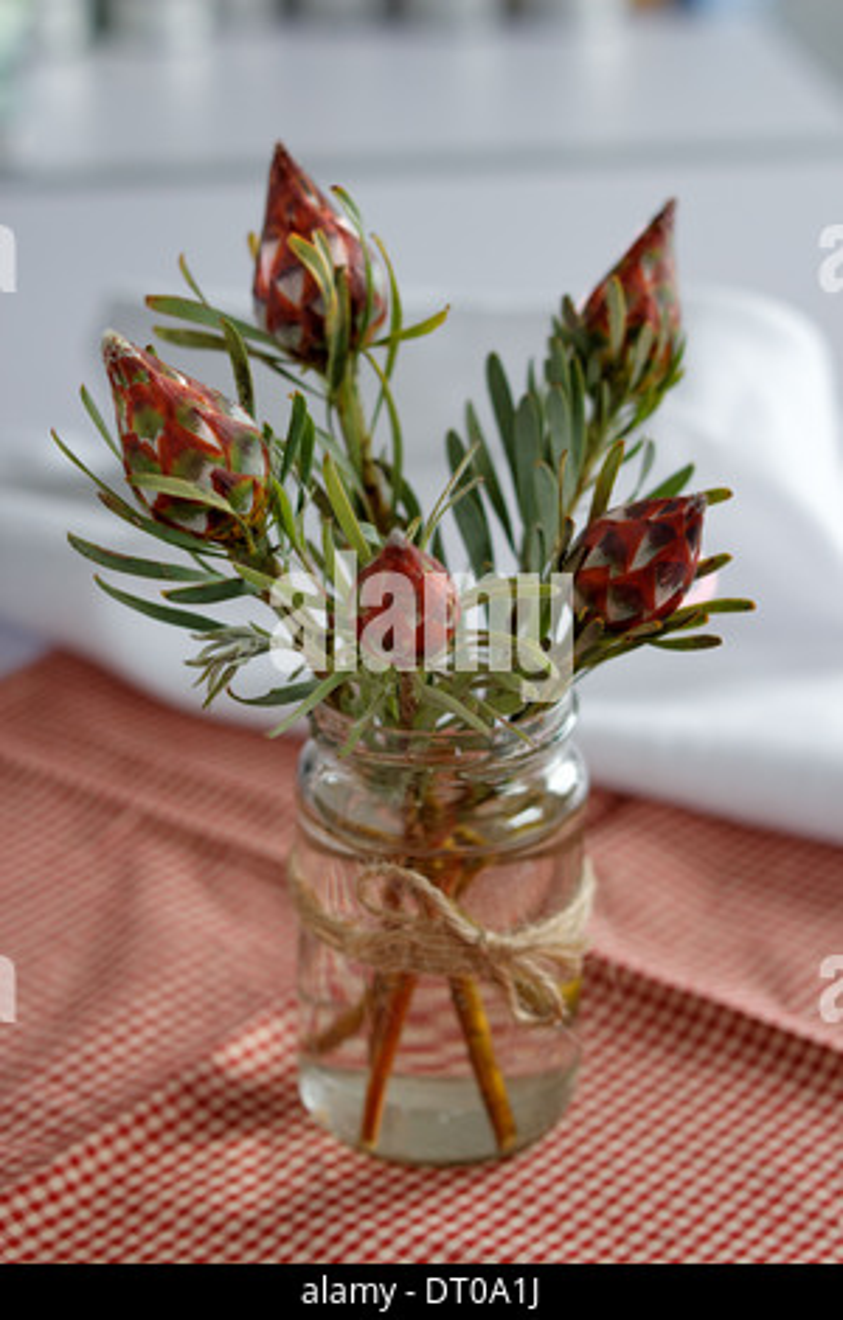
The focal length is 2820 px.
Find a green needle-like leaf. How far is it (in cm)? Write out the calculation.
Pixel: (161, 610)
Endpoints: (94, 579), (217, 630)
Size in the image = √((217 - 94)² + (630 - 579)²) = 133 px
True size ≈ 3.5 cm
Depth = focal length × true size / size in the image = 2820 × 3.5 / 133 = 74.2 cm
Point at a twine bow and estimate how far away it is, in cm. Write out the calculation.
Pixel: (456, 939)
Endpoints: (293, 900), (580, 967)
Size in the image = √((580 - 293)² + (967 - 900)²) = 295 px
True size ≈ 8.2 cm
Depth = focal length × true size / size in the image = 2820 × 8.2 / 295 = 78.4 cm
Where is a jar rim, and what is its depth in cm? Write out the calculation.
Pixel: (451, 737)
Endpoints: (318, 740), (571, 731)
Size in the image = √((571 - 318)² + (740 - 731)²) = 253 px
True size ≈ 6.8 cm
Depth = focal length × true size / size in the image = 2820 × 6.8 / 253 = 75.8 cm
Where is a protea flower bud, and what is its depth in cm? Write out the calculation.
Pixel: (293, 279)
Endpoints: (279, 144), (324, 363)
Size in the image = √((324 - 279)² + (363 - 144)²) = 224 px
True size ≈ 5.9 cm
Depth = focal length × true size / size in the image = 2820 × 5.9 / 224 = 74.3 cm
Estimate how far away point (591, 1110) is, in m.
0.859
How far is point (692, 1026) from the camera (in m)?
0.893
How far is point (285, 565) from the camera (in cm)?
72.2
